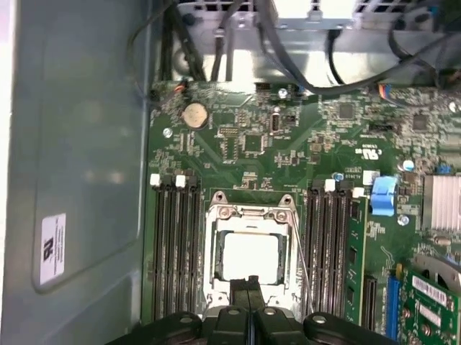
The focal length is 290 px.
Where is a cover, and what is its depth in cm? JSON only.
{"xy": [248, 213], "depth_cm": 23.0}
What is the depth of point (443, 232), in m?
0.223
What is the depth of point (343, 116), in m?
0.231
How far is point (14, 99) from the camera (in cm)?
10.3
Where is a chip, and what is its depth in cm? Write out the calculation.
Pixel: (249, 258)
Edge pixels: (222, 256), (278, 260)
Span in pixels = √((278 - 222)² + (260 - 256)²) = 56 px
Real span ≈ 4.4 cm
Depth = focal length · real span / span in pixels = 290 · 4.4 / 56 = 22.8 cm
